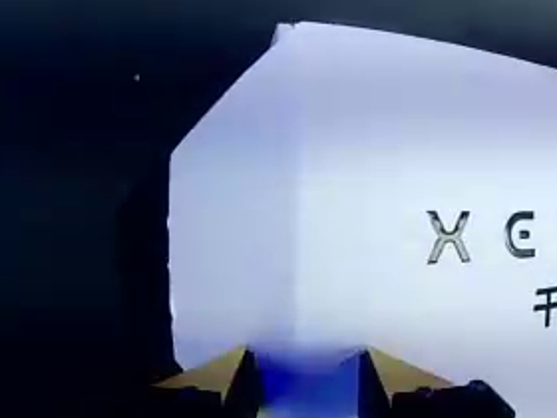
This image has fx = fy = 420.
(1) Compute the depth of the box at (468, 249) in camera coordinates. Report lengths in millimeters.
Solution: 111
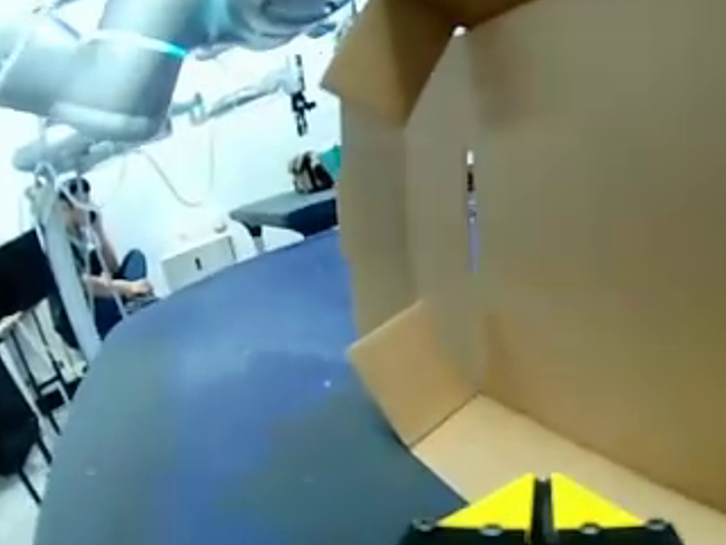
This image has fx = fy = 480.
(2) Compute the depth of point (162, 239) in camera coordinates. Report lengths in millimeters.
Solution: 2820
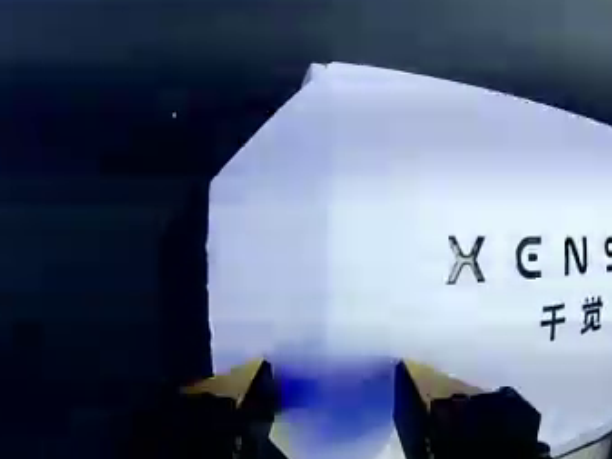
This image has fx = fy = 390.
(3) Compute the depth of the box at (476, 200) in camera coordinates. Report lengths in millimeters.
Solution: 116
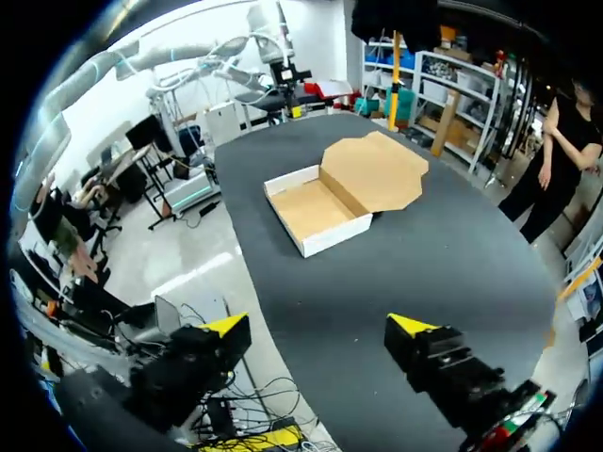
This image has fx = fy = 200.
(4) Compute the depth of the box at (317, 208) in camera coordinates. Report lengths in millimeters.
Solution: 418
